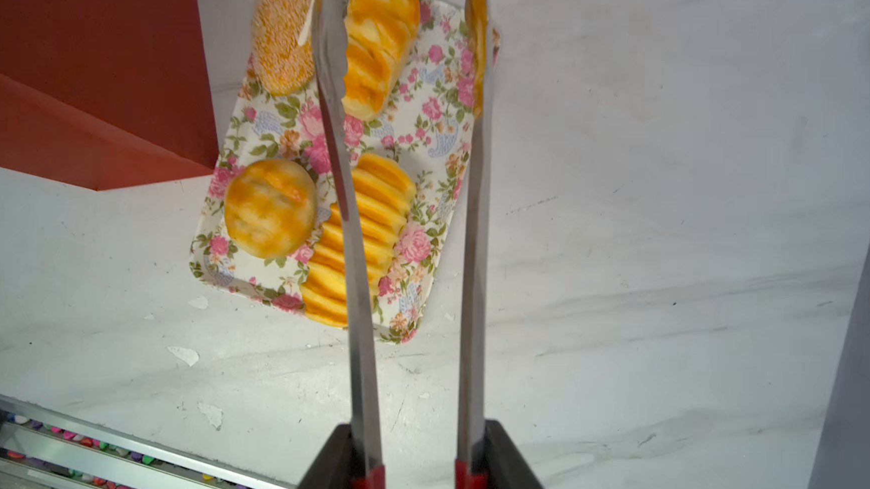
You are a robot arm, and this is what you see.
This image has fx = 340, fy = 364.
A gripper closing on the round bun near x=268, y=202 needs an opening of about 7.1 centimeters.
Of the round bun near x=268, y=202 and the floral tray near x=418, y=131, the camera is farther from the floral tray.
